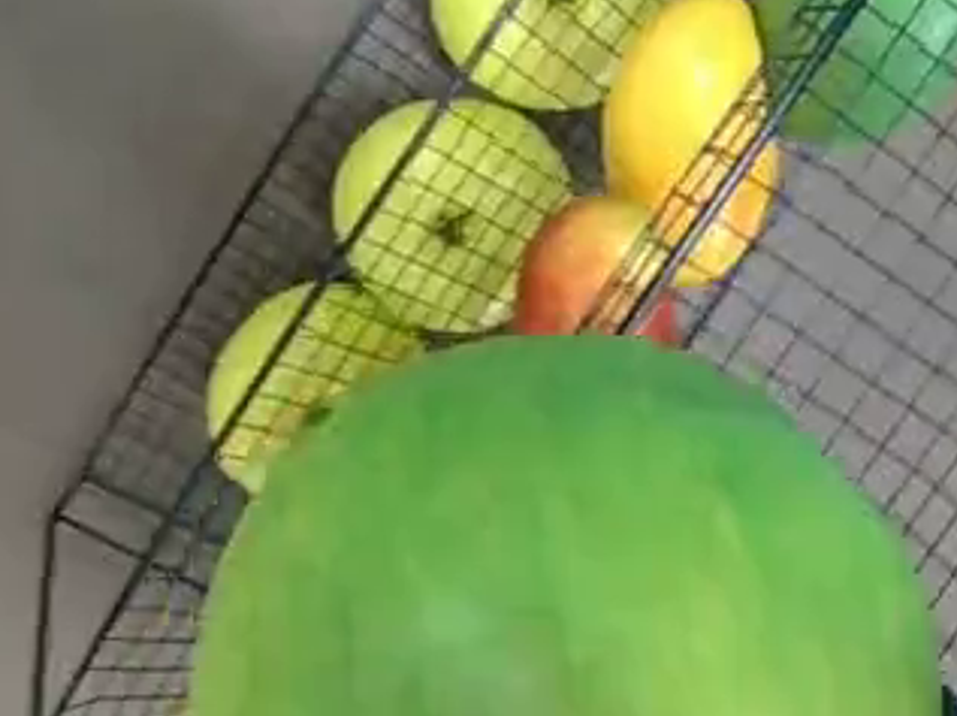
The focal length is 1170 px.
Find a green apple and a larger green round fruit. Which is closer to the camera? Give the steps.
Green apple: at (547, 58), depth ≈ 51.6 cm
Larger green round fruit: at (569, 693), depth ≈ 9.8 cm
Depths: 9.8 < 51.6
Answer: larger green round fruit
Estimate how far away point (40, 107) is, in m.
0.56
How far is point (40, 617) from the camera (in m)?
0.49
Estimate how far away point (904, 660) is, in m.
0.12
